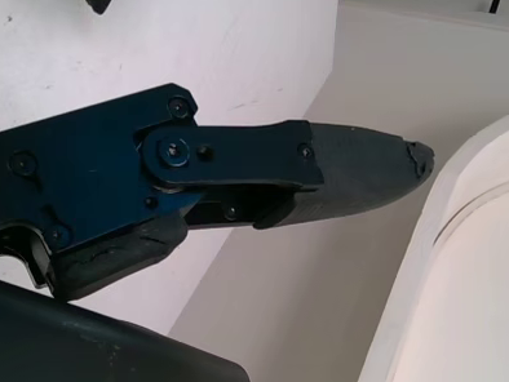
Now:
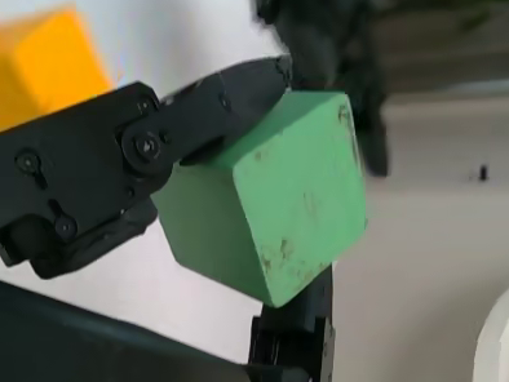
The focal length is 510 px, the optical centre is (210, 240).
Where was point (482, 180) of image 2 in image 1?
[492, 12]
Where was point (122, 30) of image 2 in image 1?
out of view
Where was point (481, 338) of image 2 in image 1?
[442, 174]
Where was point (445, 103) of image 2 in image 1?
out of view
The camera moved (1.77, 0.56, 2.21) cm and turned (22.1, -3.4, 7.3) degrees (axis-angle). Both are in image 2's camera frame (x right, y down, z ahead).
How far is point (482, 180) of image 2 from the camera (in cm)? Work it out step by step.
In image 1: (492, 12)
Lens distortion: small
Without the rotation = (492, 12) rotated by (-22.1, 3.4, -7.3) degrees = (485, 186)
Disparity in y = 186 − 180 = 6 px, too small to triangulate
Depth by eye ≈ 152.5 cm
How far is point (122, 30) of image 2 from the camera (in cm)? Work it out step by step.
In image 1: out of view, so can't triangulate
Depth by eye ≈ 39.9 cm
